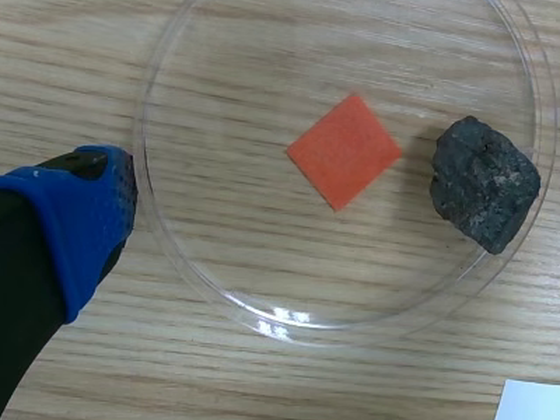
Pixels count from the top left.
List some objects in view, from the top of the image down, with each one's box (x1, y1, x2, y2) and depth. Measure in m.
- orange paper square: [287, 95, 400, 210], 0.129 m
- black rock: [430, 116, 540, 255], 0.118 m

